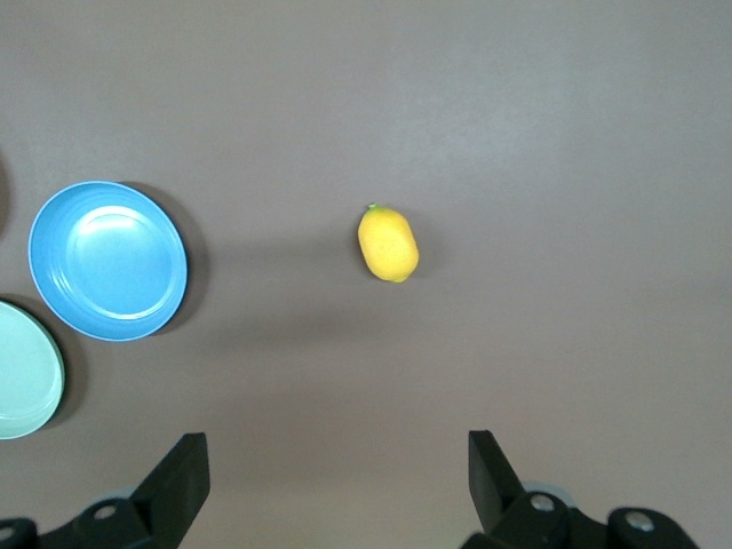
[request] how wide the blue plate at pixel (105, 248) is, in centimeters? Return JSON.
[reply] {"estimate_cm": 19.9}
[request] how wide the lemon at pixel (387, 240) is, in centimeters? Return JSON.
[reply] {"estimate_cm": 5.8}
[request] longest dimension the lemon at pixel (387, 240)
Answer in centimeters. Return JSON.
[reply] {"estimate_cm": 9.1}
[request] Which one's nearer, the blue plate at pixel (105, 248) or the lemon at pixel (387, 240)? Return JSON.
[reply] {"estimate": "lemon"}
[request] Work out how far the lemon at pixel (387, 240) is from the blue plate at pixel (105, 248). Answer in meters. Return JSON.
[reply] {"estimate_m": 0.356}
